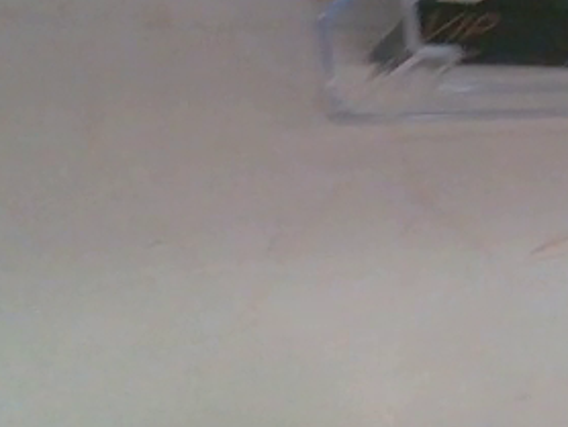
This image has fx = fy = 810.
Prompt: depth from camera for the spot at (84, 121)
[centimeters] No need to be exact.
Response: Its depth is about 15 cm.

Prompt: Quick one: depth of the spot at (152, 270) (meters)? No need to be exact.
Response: I'd estimate 0.15 m.

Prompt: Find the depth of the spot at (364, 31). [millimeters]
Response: 183 mm.

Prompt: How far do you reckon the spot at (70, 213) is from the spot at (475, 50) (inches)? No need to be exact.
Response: Looks like 4 in.

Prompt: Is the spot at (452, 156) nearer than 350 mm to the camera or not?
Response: Yes.

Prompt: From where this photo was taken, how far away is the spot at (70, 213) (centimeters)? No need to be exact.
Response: Around 15 cm.

